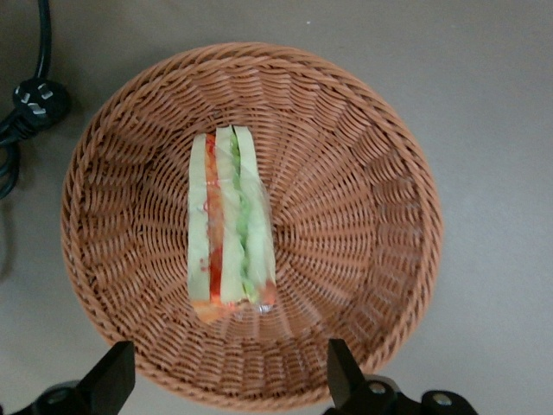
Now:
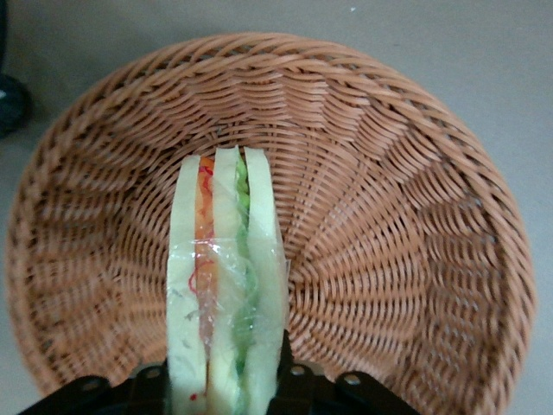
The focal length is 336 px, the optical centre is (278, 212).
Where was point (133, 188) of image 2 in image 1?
[151, 161]
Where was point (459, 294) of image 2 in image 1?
[396, 225]
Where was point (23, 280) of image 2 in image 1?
[75, 229]
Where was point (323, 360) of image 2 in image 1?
[301, 286]
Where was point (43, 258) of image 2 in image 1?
[88, 213]
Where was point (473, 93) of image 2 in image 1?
[399, 80]
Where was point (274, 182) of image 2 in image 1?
[257, 150]
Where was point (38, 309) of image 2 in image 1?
[85, 253]
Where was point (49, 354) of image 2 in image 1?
[93, 287]
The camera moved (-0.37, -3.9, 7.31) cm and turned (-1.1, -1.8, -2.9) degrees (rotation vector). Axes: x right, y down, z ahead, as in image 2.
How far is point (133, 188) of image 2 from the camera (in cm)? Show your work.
Match in image 1: (151, 161)
Lens distortion: small
Corrected for the turn = (151, 161) rotated by (1.1, 1.8, 2.9) degrees = (165, 149)
Parallax in y = 149 - 188 = -39 px
Pixels from centre = 149 - 212 = -63 px
Depth = (focal length * move down - pixels from centre * move ahead) / parallax = (336 * (-3.9) - (-63) * 7.31) / (-39) = (-1310.4 - (-460.53)) / (-39) = -849.87 / (-39) = 21.8 cm
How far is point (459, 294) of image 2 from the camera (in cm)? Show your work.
Match in image 1: (396, 225)
Lens distortion: small
Corrected for the turn = (396, 225) rotated by (1.1, 1.8, 2.9) degrees = (407, 225)
Parallax in y = 225 - 294 = -69 px
Pixels from centre = 225 - 212 = 13 px
Depth = (focal length * move down - pixels from centre * move ahead) / parallax = (336 * (-3.9) - 13 * 7.31) / (-69) = (-1310.4 - 95.03) / (-69) = -1405.43 / (-69) = 20.4 cm
